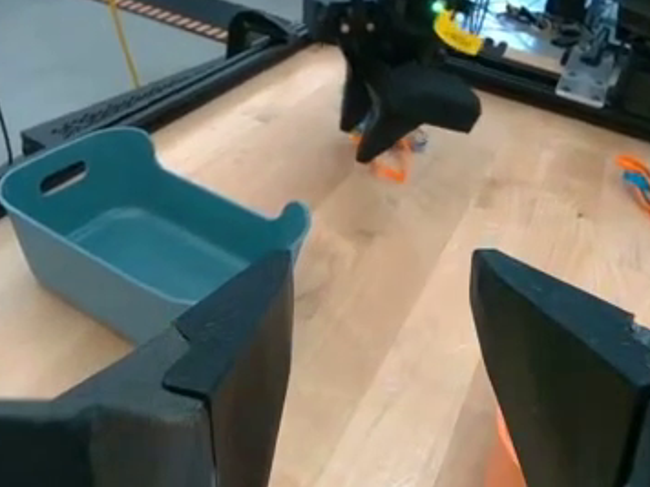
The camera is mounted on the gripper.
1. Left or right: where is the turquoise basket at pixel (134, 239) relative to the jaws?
From what I can see, left.
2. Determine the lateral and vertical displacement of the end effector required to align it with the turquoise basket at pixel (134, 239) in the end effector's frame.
It's 13.2 centimetres left and 10.4 centimetres down in the gripper's frame.
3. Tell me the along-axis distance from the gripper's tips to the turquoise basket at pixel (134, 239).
Approximately 23.7 centimetres.
